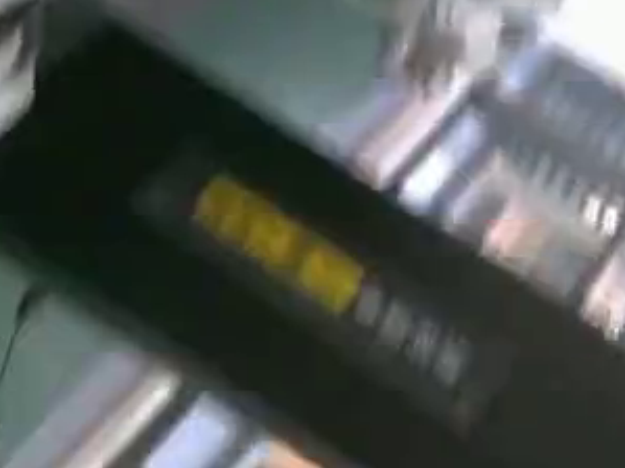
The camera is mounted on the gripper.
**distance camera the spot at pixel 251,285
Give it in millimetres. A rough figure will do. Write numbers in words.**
four hundred thirty-three millimetres

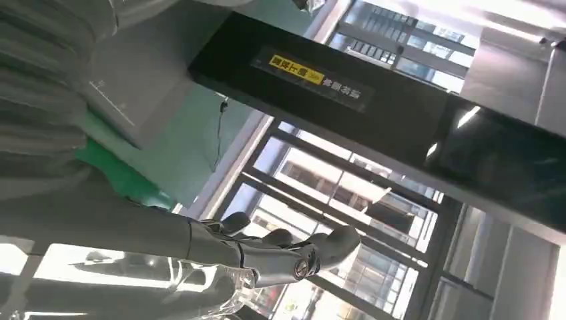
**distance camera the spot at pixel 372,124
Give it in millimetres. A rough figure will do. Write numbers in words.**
four hundred eighteen millimetres

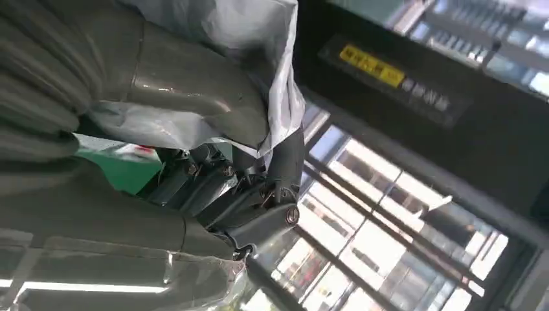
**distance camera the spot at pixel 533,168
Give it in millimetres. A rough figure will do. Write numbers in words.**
two hundred ninety-one millimetres

